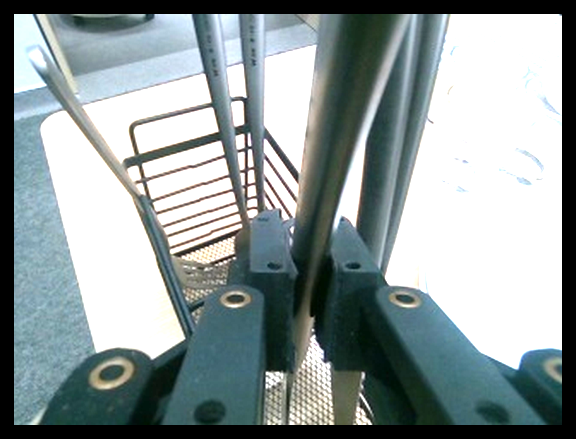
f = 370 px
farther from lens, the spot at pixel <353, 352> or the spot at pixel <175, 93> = the spot at pixel <175, 93>
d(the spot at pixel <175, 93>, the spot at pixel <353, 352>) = 432 mm
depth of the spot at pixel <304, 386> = 253 mm
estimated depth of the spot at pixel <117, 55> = 1559 mm
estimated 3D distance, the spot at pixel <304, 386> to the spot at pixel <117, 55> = 1720 mm
